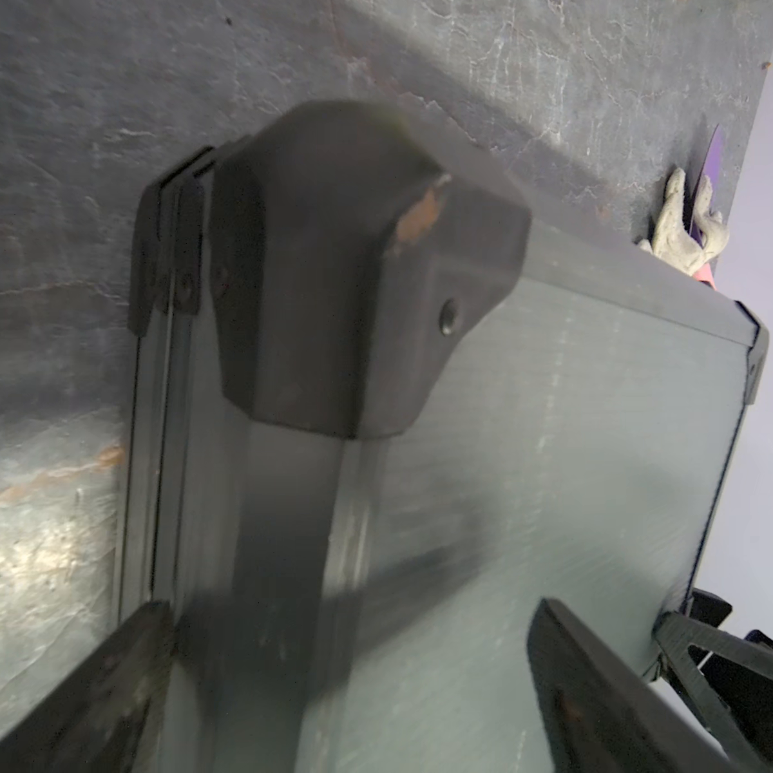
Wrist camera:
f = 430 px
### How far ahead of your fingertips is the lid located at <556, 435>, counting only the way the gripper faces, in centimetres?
3.3

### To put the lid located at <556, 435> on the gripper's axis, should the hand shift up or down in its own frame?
up

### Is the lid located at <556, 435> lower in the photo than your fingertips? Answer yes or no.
No

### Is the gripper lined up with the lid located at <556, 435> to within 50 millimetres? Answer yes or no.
No

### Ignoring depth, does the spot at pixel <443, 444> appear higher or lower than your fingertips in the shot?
Higher

